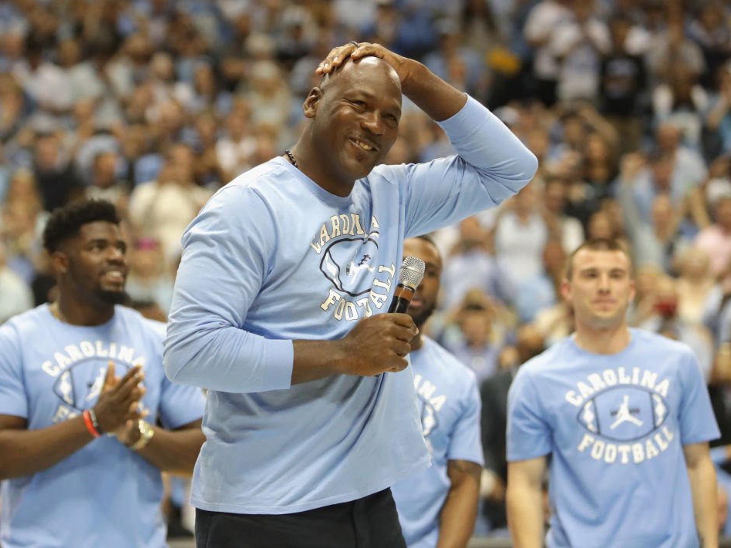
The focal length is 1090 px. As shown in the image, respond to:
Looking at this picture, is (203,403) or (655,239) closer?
(203,403)

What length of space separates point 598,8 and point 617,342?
10.8 meters

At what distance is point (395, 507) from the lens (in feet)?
10.0

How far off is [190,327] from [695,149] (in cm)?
1079

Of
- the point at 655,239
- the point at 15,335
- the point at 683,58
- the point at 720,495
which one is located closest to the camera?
the point at 15,335

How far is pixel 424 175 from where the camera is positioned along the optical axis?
322 cm

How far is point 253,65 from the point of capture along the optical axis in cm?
1356

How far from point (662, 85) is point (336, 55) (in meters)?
11.1

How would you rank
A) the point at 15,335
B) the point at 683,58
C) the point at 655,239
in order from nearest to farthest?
the point at 15,335
the point at 655,239
the point at 683,58

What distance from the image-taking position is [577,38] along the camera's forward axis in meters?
13.5

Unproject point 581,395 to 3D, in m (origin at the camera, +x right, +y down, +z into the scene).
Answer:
(0.88, 0.49, 4.45)

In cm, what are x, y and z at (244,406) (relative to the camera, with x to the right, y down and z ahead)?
(-31, 34, 281)

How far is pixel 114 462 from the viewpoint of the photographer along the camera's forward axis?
13.4 ft

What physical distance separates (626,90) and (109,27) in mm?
6486

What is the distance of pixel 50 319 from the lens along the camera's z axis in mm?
4236

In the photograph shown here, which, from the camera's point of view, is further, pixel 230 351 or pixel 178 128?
pixel 178 128

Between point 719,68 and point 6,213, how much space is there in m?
8.49

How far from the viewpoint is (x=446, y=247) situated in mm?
10371

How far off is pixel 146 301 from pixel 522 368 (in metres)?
3.70

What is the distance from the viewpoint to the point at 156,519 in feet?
13.6

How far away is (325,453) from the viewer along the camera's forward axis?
2.79 metres

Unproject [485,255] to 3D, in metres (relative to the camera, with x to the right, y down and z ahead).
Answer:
(1.09, -0.17, 9.98)

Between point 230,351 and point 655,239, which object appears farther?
point 655,239
